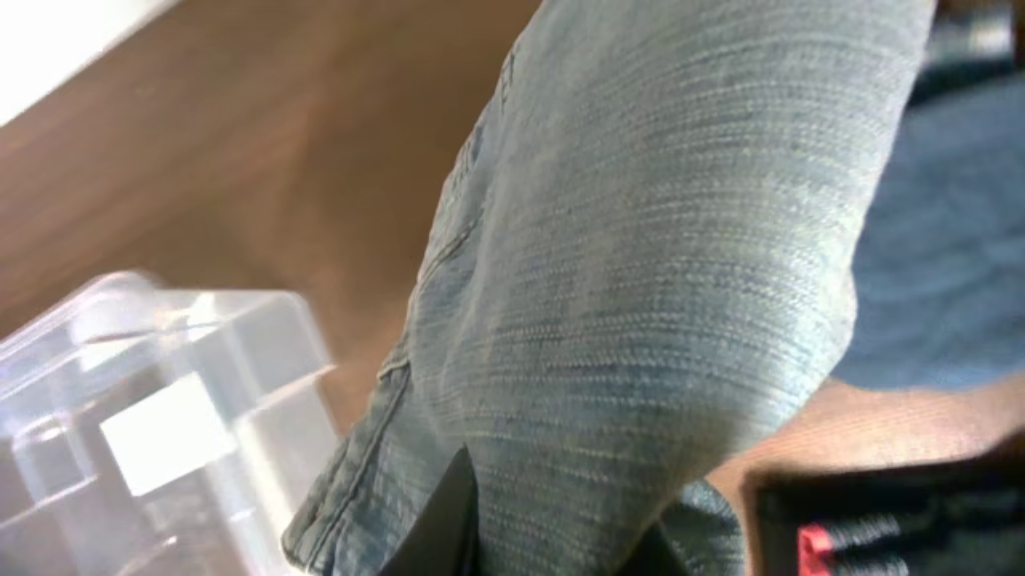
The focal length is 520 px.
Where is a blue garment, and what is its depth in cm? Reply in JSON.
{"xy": [940, 245], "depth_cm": 24.0}
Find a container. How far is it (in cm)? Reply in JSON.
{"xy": [168, 439], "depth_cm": 42.9}
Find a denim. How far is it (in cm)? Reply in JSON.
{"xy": [631, 319], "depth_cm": 7.1}
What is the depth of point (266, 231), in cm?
39.4
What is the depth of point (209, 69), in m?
0.396
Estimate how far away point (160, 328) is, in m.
0.256
